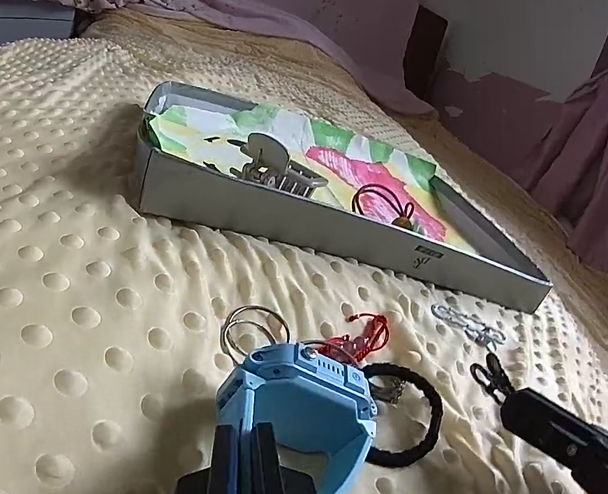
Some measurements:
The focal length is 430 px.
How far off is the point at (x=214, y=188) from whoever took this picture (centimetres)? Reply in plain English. The point at (x=214, y=188) sits 22.3 cm from the camera.
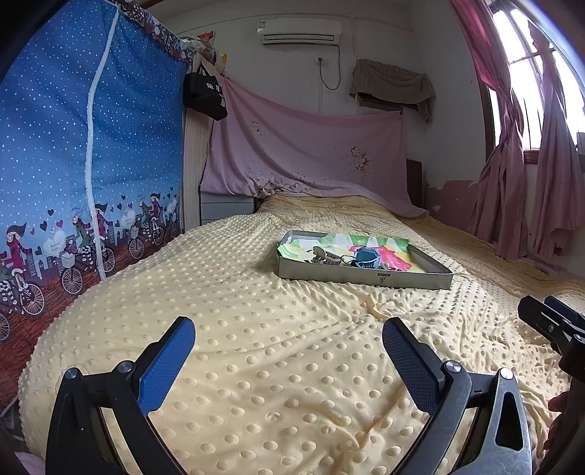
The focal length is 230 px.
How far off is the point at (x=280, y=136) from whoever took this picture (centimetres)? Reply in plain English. The point at (x=280, y=136) sits 173.8 cm from the camera.
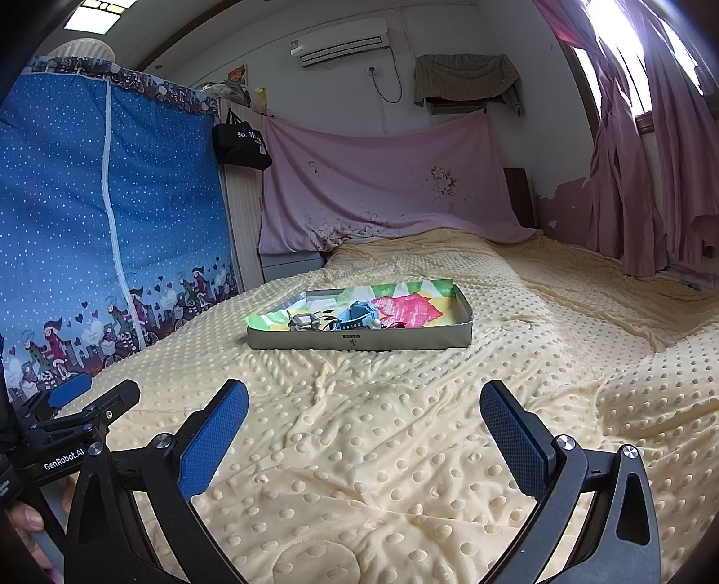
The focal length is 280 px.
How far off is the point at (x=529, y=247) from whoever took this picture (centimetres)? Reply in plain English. The point at (x=529, y=247) sits 132.7 cm from the camera.
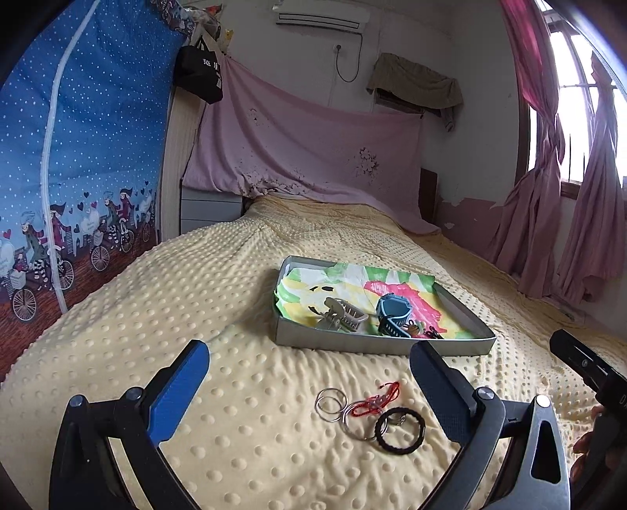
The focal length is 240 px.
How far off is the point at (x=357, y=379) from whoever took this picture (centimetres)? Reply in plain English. The point at (x=357, y=379) sits 24.3 cm from the camera.
